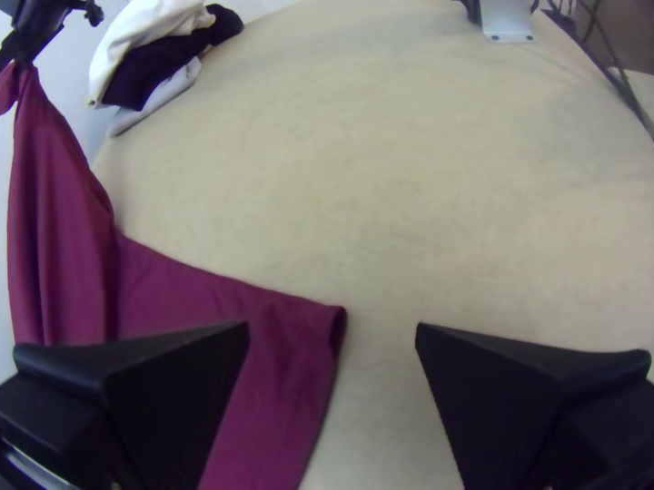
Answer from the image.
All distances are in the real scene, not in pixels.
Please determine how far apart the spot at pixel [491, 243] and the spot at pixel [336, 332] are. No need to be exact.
Close to 4 in.
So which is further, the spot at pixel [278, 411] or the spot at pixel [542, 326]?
My answer is the spot at pixel [278, 411].
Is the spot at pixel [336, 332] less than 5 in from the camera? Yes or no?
No
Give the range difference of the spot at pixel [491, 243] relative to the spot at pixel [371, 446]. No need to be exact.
1 in farther.
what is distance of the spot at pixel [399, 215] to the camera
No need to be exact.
Maybe 7 in.
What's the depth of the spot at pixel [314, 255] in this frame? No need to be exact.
The spot at pixel [314, 255] sits about 8 in away.
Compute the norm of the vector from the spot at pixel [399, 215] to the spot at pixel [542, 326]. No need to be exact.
Straight line: 4 in.
